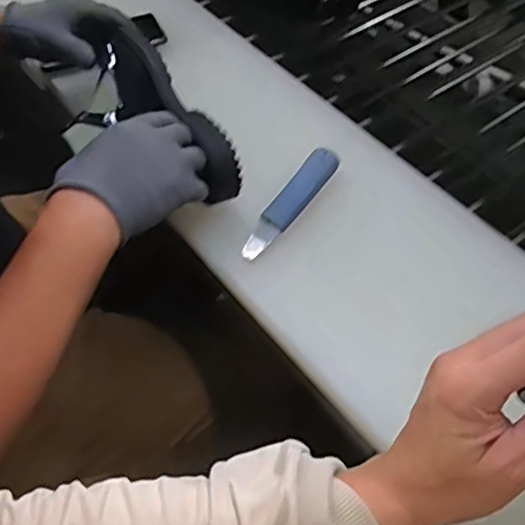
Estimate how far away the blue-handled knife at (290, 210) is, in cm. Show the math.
Opposite edges: (333, 151), (244, 258)
True size across the view ~ 14.1 cm
Size in the image = sqrt((333 - 244)**2 + (258 - 151)**2) = 139 px
Focal length ~ 610 px
Distance = focal length * true size / size in the image = 610 * 14.1 / 139 = 61.9 cm
